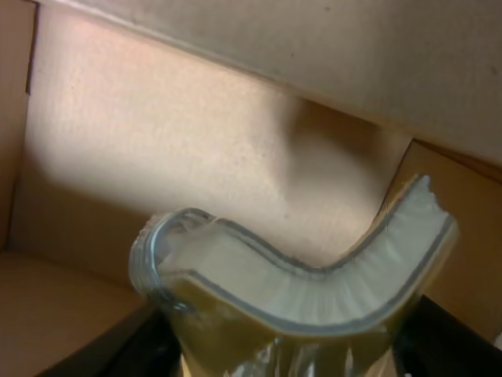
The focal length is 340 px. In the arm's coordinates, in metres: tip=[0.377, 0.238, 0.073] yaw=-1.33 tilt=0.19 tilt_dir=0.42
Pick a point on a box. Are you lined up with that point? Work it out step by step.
Box: pixel (143, 132)
Going straight down, the gripper lands at: (289, 216)
Gap right in the image ≈ -0.072 m
Gap up in the image ≈ 0.042 m
Image right, in the arm's axes = (cos(yaw), sin(yaw)) = (cos(-1.33), sin(-1.33)) = (0.238, -0.971)
Image up, in the arm's axes = (-sin(yaw), cos(yaw)) = (0.971, 0.238)
Move = gap right × image right + gap up × image up = -0.072 × (0.238, -0.971) + 0.042 × (0.971, 0.238) = (0.024, 0.080) m
New position = tip + move = (0.377, 0.238) + (0.024, 0.080) = (0.401, 0.318) m
Length of the move = √(0.024² + 0.080²) = 0.084 m
Lined up (within 0.02 m)? 0.084 ≥ 0.02, so no
